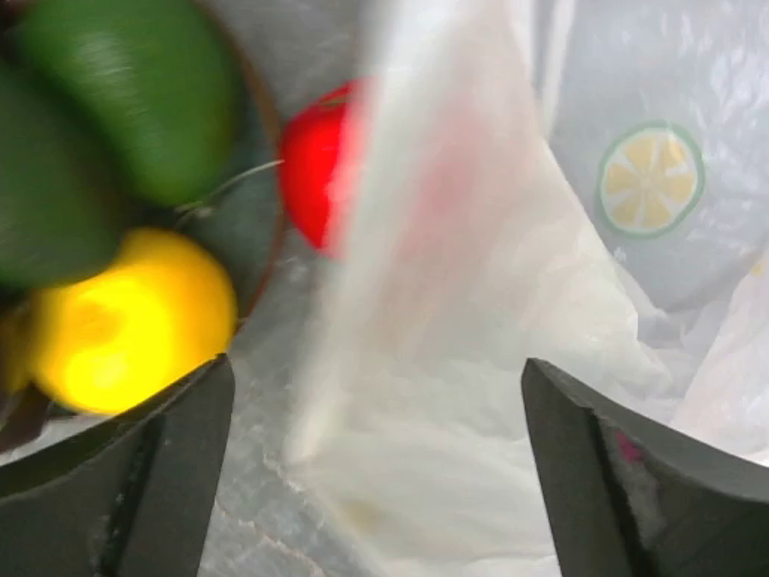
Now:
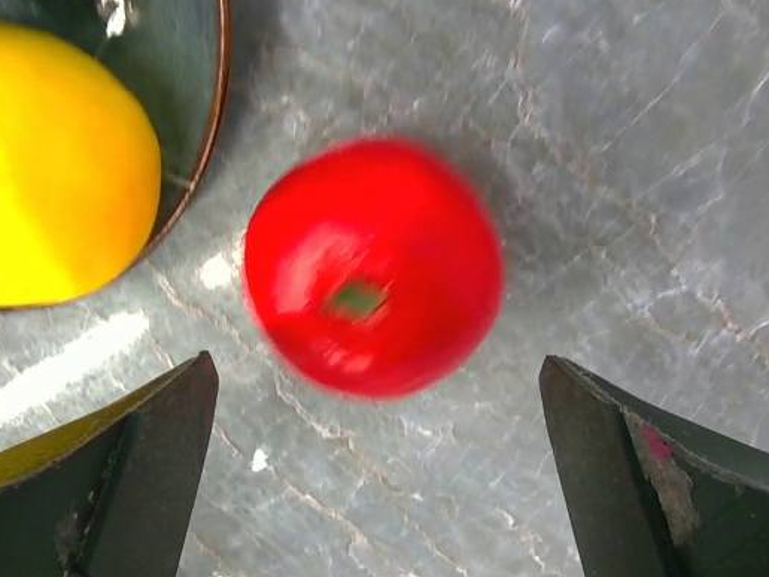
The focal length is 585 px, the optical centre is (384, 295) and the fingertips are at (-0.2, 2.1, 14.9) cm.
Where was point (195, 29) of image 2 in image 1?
[257, 225]
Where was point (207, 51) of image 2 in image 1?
[267, 238]
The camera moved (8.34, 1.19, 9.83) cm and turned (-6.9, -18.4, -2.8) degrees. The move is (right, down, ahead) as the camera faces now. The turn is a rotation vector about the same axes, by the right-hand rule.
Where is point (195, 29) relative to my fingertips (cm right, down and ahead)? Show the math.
Match in image 1: (257, 225)
Lens distortion: small
Without the rotation = (257, 225) rotated by (6.9, 18.4, 2.8) degrees = (452, 152)
Disparity in x = 452 - 195 = 257 px
Pixels from centre = 452 - 384 = 68 px
Depth = (focal length × move right - pixels from centre × move ahead) / disparity = (585 × 8.34 - 68 × 9.83) / 257 = (4878.9 - 668.44) / 257 = 4210.46 / 257 = 16.4 cm
Right of the camera = (x - centre x) × depth / focal length = (195 - 384) × 16.4 / 585 = -5.3 cm
Down from the camera = (y - centre y) × depth / focal length = (29 - 295) × 16.4 / 585 = -7.5 cm
From the fingertips = (right, down, depth) - fingertips = (-5.3, -7.5, 16.4) - (-0.2, 2.1, 14.9) = (-5.1, -9.6, 1.5) cm
Is that point where the fingertips would close? no
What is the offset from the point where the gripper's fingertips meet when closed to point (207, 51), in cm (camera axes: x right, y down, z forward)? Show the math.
Match in image 1: (267, 238)
Lens distortion: small
Without the rotation = (267, 238) rotated by (6.9, 18.4, 2.8) degrees = (461, 165)
Disparity in x = 461 - 207 = 254 px
Pixels from centre = 461 - 384 = 77 px
Depth = (focal length × move right - pixels from centre × move ahead) / disparity = (585 × 8.34 - 77 × 9.83) / 254 = (4878.9 - 756.91) / 254 = 4121.99 / 254 = 16.2 cm
Right of the camera = (x - centre x) × depth / focal length = (207 - 384) × 16.2 / 585 = -4.9 cm
Down from the camera = (y - centre y) × depth / focal length = (51 - 295) × 16.2 / 585 = -6.8 cm
From the fingertips = (right, down, depth) - fingertips = (-4.9, -6.8, 16.2) - (-0.2, 2.1, 14.9) = (-4.7, -8.9, 1.3) cm
Is that point where the fingertips would close? no
